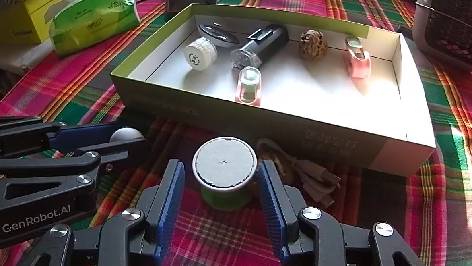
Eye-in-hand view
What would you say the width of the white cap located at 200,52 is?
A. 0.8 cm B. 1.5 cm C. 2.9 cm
C
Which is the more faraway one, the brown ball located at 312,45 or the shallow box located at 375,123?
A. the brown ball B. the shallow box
A
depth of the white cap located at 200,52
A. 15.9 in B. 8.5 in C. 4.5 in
B
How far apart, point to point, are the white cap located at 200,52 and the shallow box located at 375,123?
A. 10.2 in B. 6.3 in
B
